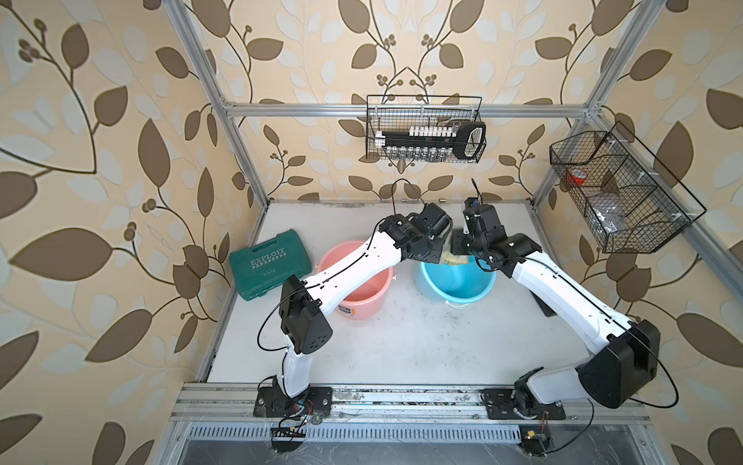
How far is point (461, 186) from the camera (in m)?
1.204
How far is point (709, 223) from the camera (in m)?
0.605
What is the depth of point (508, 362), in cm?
82.0
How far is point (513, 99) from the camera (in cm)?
91.9
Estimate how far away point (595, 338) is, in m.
0.433
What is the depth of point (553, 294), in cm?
48.8
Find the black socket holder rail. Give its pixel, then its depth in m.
(435, 143), 0.871 m
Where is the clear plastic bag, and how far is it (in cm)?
(611, 216), 73.8 cm
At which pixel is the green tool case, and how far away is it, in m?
(258, 269), 0.962 m
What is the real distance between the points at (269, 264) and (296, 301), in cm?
50.9
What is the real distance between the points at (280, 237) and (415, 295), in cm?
53.1
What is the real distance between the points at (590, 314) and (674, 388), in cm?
13.1
